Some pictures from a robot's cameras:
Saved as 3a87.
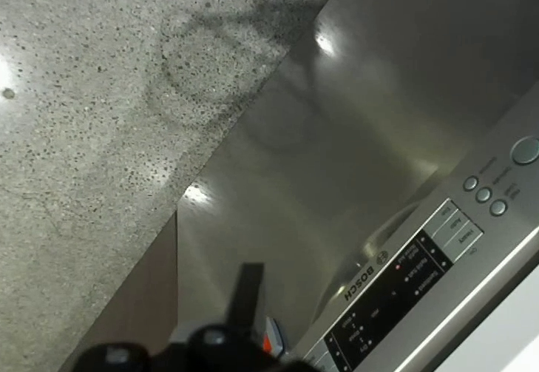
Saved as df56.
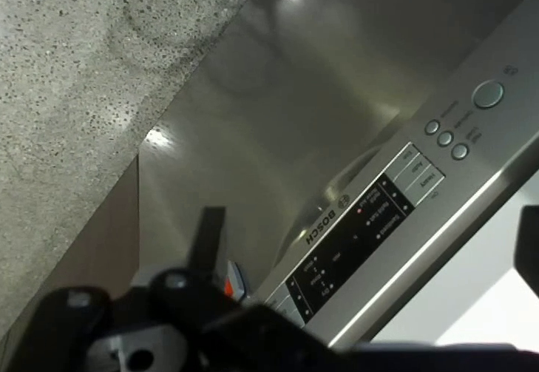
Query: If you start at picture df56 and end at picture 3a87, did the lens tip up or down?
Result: up
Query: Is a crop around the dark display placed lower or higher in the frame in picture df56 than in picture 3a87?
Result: higher
